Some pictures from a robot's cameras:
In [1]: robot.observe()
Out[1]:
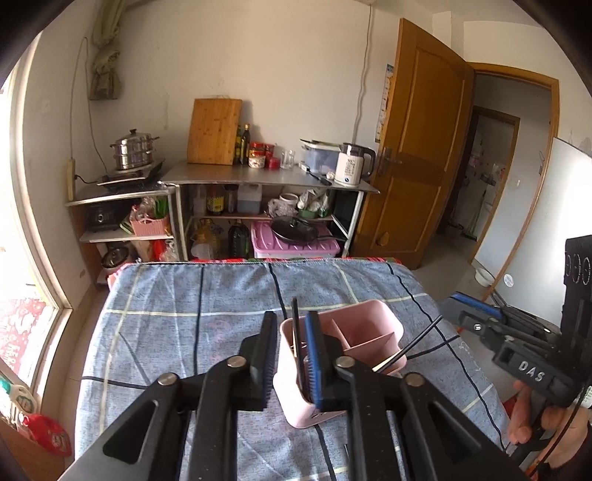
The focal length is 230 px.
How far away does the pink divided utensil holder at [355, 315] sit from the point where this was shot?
~28.8 centimetres
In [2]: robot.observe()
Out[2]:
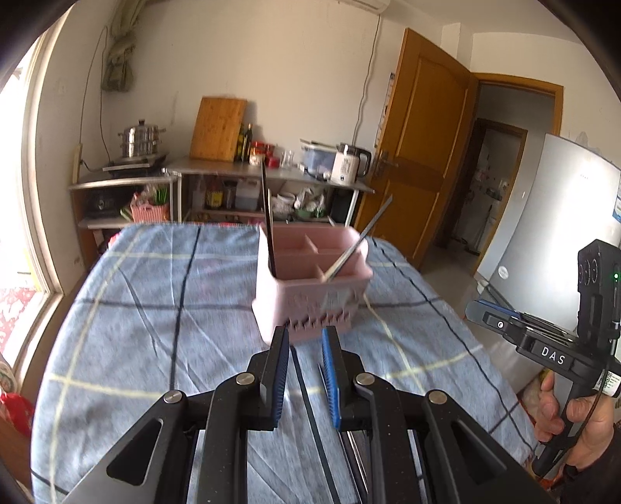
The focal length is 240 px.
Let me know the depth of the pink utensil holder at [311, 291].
~29.2 centimetres
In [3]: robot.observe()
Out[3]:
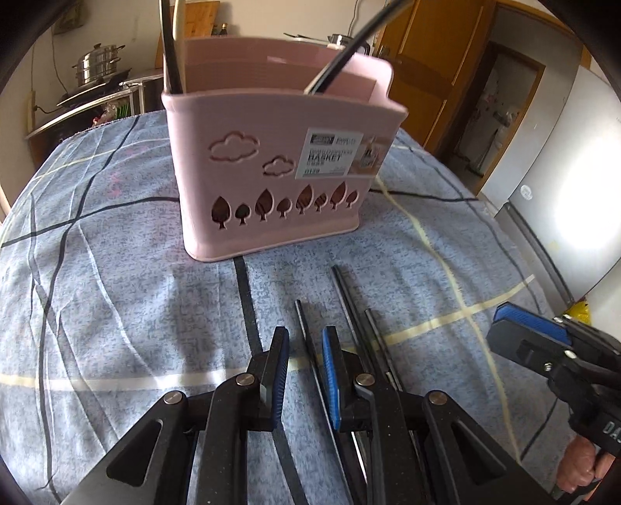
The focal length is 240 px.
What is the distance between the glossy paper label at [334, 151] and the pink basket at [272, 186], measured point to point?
~4.3 centimetres
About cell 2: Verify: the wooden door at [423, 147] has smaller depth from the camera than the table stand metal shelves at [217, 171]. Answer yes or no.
No
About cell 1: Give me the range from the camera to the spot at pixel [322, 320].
~26.6 centimetres
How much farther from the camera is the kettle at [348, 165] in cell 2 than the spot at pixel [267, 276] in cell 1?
72.1 centimetres
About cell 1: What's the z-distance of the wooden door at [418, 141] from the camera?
~118.6 centimetres
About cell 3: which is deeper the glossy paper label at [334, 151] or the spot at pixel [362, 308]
The spot at pixel [362, 308]
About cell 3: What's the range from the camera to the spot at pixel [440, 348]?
~14.6 centimetres
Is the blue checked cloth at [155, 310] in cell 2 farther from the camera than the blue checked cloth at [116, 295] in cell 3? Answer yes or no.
Yes
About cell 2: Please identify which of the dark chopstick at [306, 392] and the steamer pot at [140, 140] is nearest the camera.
The dark chopstick
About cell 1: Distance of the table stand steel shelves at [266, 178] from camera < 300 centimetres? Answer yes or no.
Yes
